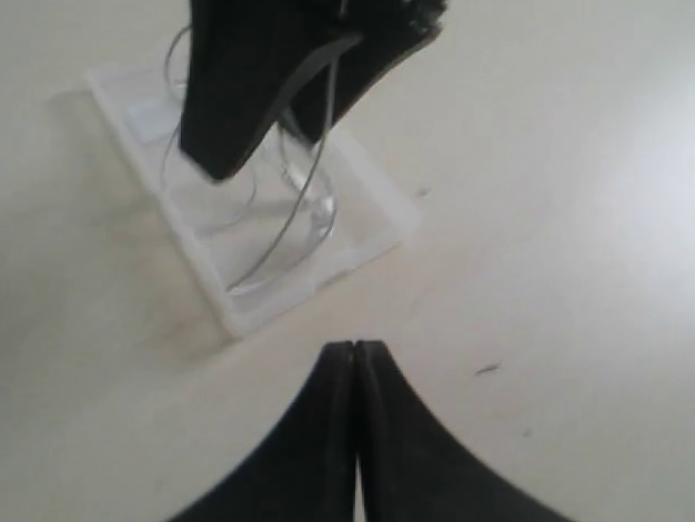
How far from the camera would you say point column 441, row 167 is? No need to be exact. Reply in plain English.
The camera sees point column 441, row 167 at a depth of 33 cm.

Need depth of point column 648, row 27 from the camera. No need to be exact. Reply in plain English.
Point column 648, row 27 has a depth from the camera of 42 cm.

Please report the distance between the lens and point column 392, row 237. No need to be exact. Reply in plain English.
Point column 392, row 237 appears at a camera distance of 30 cm.

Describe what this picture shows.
A blurry view of a pale surface with a shallow whitish plastic tray, a looped thin grey cable above it, a black angular object at the top and dark gripper fingers at the bottom.

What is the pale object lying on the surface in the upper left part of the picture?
A shallow, whitish plastic tray or case

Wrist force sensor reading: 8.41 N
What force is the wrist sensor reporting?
8.41 N

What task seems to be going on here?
Moving a cable into or out of a tray

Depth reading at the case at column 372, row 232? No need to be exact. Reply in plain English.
The picture puts the case at column 372, row 232 at a depth of 30 cm.

